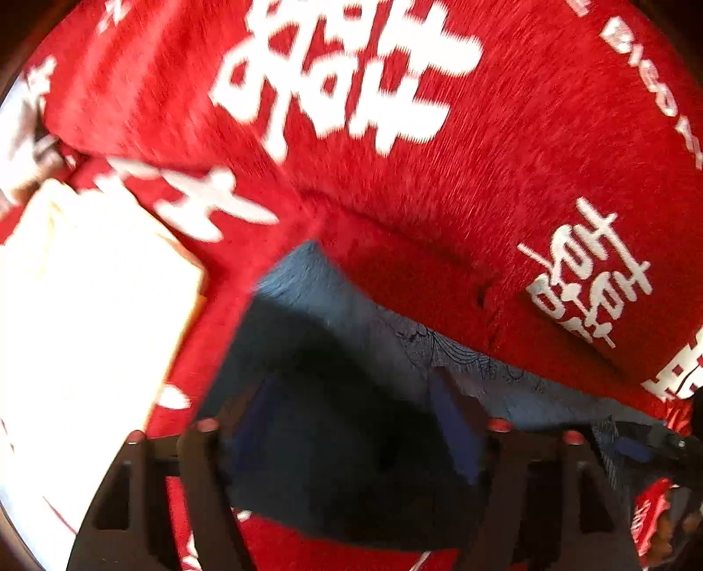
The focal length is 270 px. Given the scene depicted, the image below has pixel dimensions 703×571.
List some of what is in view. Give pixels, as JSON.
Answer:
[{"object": "dark grey-blue patterned pants", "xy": [360, 351]}, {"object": "red cushion", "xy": [650, 518]}]

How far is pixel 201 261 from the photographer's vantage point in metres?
0.211

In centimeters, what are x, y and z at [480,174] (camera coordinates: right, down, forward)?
(9.1, -8.9, 16.3)

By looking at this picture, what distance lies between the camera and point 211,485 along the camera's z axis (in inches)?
1.91

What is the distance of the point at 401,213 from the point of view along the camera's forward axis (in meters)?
0.209

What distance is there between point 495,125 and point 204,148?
0.243 meters

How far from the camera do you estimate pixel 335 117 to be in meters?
0.158

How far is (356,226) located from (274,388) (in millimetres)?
196

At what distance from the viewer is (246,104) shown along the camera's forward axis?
6.17 inches

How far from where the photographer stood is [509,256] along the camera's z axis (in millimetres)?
209

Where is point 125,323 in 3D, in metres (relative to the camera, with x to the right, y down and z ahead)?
(-0.174, 0.018, 0.153)

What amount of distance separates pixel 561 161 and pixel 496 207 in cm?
7.3

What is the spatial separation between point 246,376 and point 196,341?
57 mm

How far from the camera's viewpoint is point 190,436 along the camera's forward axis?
0.064 metres

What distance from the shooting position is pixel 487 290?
0.815ft

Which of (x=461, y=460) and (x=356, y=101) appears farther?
(x=356, y=101)

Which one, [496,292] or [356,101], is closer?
[356,101]
